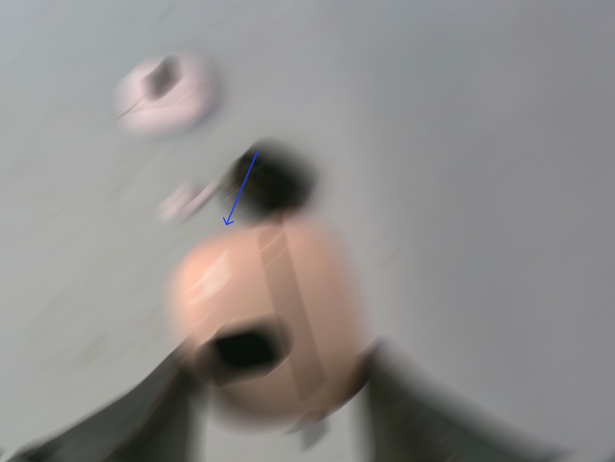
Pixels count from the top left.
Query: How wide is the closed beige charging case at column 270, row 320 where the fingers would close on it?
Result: Roughly 1.7in
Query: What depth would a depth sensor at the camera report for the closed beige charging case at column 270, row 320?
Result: Roughly 4.8in
